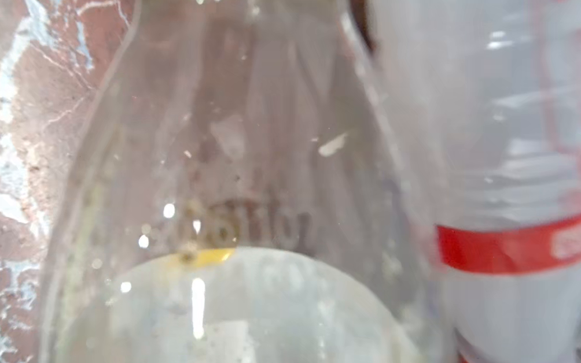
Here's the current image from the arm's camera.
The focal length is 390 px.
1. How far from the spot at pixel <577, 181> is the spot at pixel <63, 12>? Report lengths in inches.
About 5.2 in.
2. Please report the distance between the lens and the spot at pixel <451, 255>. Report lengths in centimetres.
11.4 cm or so.
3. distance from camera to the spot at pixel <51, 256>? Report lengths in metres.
That's 0.112 m.
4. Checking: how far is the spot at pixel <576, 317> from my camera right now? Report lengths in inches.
Somewhere near 4.7 in.
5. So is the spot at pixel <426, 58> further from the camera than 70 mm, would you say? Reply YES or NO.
YES
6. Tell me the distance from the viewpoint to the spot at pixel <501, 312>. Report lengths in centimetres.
11.6 cm or so.
